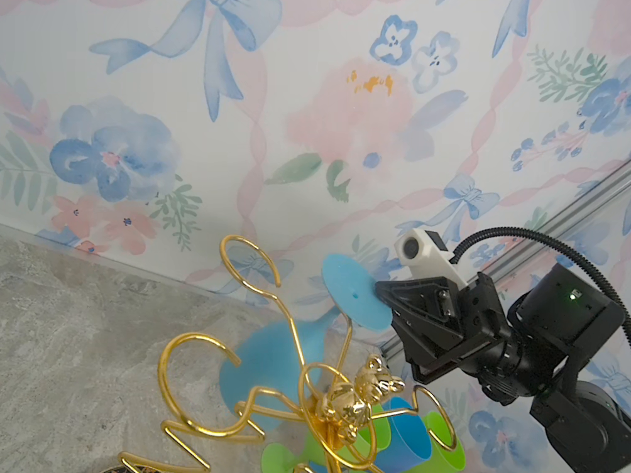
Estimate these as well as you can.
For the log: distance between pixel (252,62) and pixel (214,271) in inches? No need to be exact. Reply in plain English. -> The actual distance between pixel (252,62) and pixel (214,271) is close to 13 in.
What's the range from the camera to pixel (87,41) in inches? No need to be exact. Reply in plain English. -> The distance from the camera to pixel (87,41) is 17 in.
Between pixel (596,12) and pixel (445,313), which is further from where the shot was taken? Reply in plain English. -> Of the pair pixel (445,313) and pixel (596,12), the one farther out is pixel (596,12).
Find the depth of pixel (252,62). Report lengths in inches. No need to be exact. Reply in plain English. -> In camera coordinates, pixel (252,62) has a depth of 20 in.
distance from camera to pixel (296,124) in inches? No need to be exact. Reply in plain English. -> The estimated depth of pixel (296,124) from the camera is 23 in.
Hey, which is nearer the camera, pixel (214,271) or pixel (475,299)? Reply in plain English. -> Of pixel (214,271) and pixel (475,299), nearest the camera position is pixel (475,299).
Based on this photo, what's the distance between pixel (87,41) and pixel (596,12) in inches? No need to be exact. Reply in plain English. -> The direct distance between pixel (87,41) and pixel (596,12) works out to 26 in.
